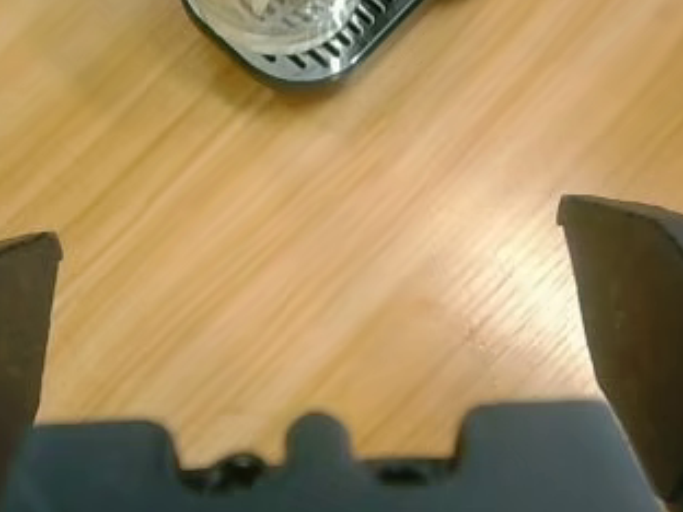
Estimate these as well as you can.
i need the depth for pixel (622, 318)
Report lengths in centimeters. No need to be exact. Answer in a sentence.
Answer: I'd estimate 10 cm.
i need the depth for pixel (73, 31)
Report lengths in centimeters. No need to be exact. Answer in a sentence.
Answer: I'd estimate 27 cm.
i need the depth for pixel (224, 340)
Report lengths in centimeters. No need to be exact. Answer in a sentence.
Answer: I'd estimate 25 cm.
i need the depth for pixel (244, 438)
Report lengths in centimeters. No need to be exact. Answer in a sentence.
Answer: I'd estimate 24 cm.
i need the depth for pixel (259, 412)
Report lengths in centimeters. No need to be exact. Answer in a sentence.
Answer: I'd estimate 24 cm.
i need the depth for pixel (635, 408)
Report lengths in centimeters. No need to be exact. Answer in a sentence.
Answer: I'd estimate 10 cm.
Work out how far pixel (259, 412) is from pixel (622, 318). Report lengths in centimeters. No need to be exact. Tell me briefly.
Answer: About 17 cm apart.
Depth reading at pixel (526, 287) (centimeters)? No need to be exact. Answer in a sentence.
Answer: It's 26 cm away.
